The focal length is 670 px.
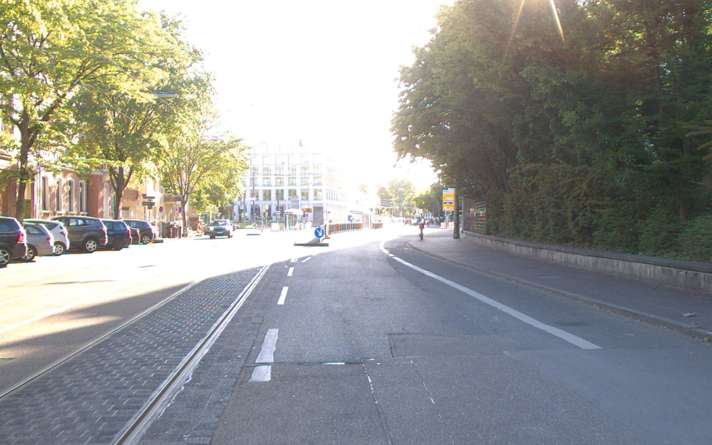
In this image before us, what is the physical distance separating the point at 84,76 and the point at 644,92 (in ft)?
66.8

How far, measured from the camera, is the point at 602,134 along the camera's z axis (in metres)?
16.1

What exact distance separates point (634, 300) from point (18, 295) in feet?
42.4

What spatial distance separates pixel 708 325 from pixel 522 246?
674 inches

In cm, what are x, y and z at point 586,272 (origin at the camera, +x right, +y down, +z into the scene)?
(622, 127, 1802)

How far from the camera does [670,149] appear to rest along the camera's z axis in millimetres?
14516

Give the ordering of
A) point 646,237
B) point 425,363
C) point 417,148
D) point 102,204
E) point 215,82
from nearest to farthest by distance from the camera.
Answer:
point 425,363
point 646,237
point 417,148
point 215,82
point 102,204

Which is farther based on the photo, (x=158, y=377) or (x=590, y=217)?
(x=590, y=217)

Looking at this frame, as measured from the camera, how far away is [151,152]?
1640 inches

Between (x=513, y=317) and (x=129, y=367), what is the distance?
20.5 ft

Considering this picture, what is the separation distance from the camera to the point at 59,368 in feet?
24.2

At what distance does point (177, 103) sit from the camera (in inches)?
1569

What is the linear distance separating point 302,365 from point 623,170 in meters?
12.2

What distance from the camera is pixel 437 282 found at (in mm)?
16752

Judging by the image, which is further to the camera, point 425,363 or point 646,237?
point 646,237

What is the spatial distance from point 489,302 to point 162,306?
20.2 feet

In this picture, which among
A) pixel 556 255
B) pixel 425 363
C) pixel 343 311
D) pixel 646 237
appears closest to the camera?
pixel 425 363

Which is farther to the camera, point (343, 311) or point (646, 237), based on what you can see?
point (646, 237)

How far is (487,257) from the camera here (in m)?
26.4

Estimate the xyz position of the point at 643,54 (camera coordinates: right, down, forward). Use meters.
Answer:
(5.86, -3.27, 13.57)

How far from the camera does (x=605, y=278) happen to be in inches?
636

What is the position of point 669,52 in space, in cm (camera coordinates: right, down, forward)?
(632, -327, 1340)

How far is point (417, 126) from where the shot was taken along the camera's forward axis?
3273 cm
